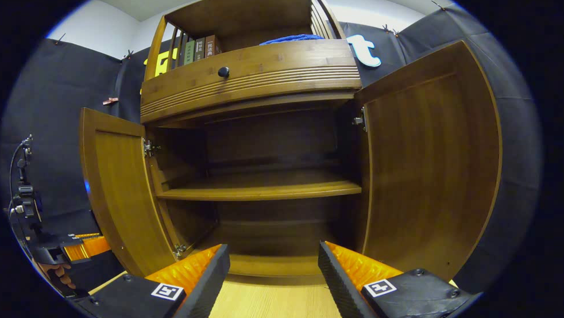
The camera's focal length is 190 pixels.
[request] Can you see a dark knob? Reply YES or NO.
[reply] YES
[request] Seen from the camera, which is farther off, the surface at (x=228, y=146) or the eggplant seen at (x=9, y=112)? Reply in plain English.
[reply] I can't tell, because I don't see any eggplant.
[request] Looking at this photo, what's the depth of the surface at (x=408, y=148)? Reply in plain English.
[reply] Looking through the camera, the surface at (x=408, y=148) is about 21 cm away.
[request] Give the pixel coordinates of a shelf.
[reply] (x=257, y=188)
